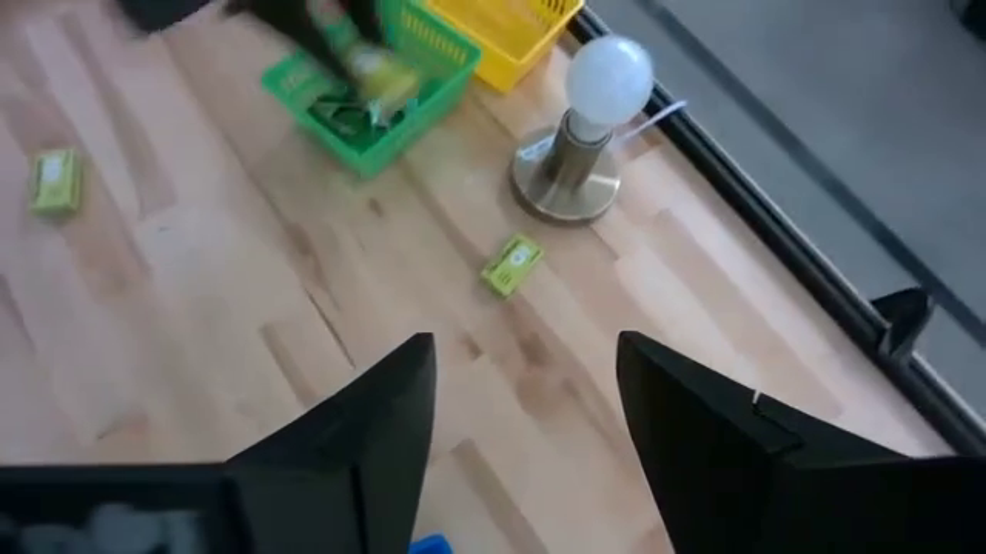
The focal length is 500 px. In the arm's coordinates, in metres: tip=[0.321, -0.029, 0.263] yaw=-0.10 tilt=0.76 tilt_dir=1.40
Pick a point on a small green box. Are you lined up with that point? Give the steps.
Small green box: pixel (509, 268)
Spot straight below the gripper: (481, 447)
Error right in the picture ≈ 0.021 m
Error up in the picture ≈ 0.136 m
Picture right, in the arm's axes = (cos(yaw), sin(yaw)) = (cos(-0.10), sin(-0.10)) = (0.995, -0.100)
Picture up, in the arm's axes = (-sin(yaw), cos(yaw)) = (0.100, 0.995)
Move = error right * picture right + error up * picture up = 0.021 * (0.995, -0.100) + 0.136 * (0.100, 0.995) = (0.034, 0.133) m
New position = tip + move = (0.321, -0.029) + (0.034, 0.133) = (0.355, 0.104) m
Length of the move = sqrt(0.034^2 + 0.133^2) = 0.137 m
Lined up (within 0.02 m)? 0.137 >= 0.02, so no
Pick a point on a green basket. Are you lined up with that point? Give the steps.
Green basket: pixel (433, 46)
Spot straight below the gripper: (481, 447)
Error right in the picture ≈ -0.049 m
Error up in the picture ≈ 0.347 m
Picture right, in the arm's axes = (cos(yaw), sin(yaw)) = (cos(-0.10), sin(-0.10)) = (0.995, -0.100)
Picture up, in the arm's axes = (-sin(yaw), cos(yaw)) = (0.100, 0.995)
Move = error right * picture right + error up * picture up = -0.049 * (0.995, -0.100) + 0.347 * (0.100, 0.995) = (-0.014, 0.350) m
New position = tip + move = (0.321, -0.029) + (-0.014, 0.350) = (0.307, 0.321) m
Length of the move = sqrt((-0.014)^2 + 0.350^2) = 0.350 m
Lined up (within 0.02 m)? 0.350 >= 0.02, so no
